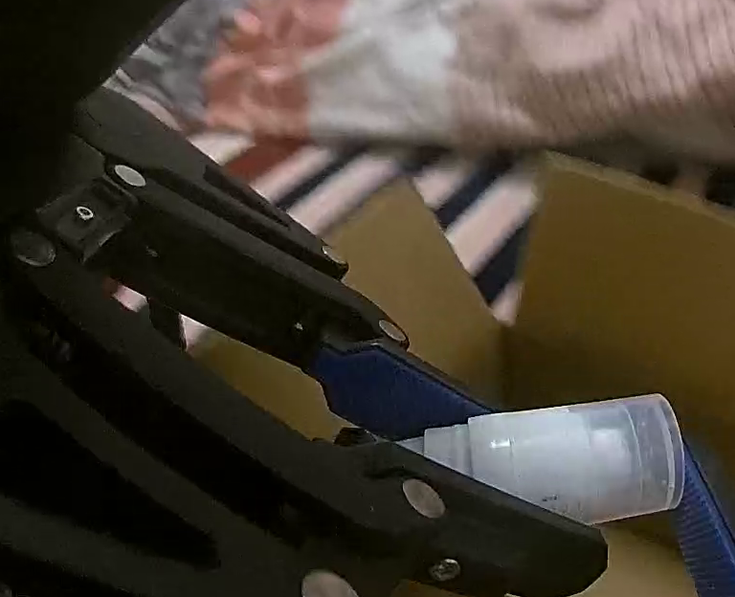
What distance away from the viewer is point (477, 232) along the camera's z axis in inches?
18.12

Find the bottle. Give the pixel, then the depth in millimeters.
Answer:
(574, 455), 105 millimeters

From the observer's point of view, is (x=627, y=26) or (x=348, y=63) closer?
(x=627, y=26)

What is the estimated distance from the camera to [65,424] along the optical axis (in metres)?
0.05

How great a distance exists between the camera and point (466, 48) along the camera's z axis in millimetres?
500

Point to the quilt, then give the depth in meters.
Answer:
(708,54), 0.360 meters

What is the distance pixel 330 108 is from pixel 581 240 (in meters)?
0.43

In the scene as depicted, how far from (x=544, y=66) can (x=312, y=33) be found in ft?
0.87

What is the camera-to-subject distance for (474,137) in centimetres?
51.0

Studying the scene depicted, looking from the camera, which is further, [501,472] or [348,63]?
[348,63]

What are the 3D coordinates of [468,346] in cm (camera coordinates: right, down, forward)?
(3.8, 1.9, 22.3)

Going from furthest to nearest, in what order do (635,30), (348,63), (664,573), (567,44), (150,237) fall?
1. (348,63)
2. (567,44)
3. (635,30)
4. (664,573)
5. (150,237)

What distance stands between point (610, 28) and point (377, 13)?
24.1cm

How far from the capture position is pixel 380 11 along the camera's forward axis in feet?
1.81

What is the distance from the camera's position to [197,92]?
25.80 inches

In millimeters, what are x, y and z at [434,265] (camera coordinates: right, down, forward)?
(25, -12, 215)

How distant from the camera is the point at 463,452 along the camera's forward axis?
0.12 meters

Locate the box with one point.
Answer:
[689,302]

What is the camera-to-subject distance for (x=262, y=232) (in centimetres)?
12.6

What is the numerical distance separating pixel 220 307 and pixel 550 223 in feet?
0.41
